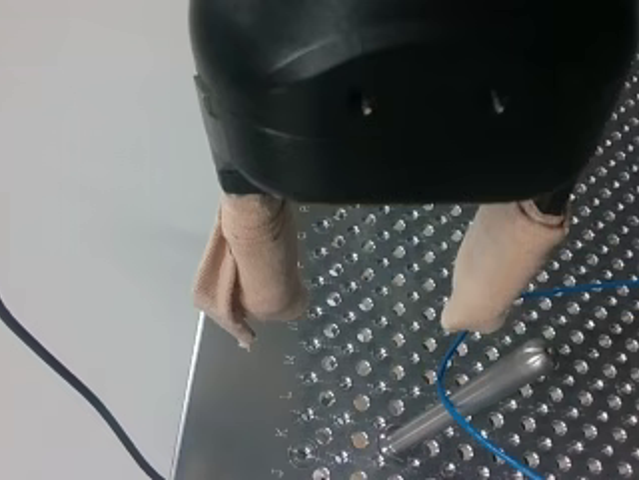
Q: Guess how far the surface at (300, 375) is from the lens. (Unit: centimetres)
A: 33 cm
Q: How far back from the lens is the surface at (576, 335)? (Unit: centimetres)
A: 39 cm
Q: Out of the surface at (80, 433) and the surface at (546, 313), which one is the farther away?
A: the surface at (546, 313)
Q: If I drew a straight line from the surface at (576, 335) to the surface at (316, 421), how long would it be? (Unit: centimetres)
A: 18 cm
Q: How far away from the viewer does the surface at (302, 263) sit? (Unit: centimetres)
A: 37 cm
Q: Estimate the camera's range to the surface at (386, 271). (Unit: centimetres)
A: 38 cm
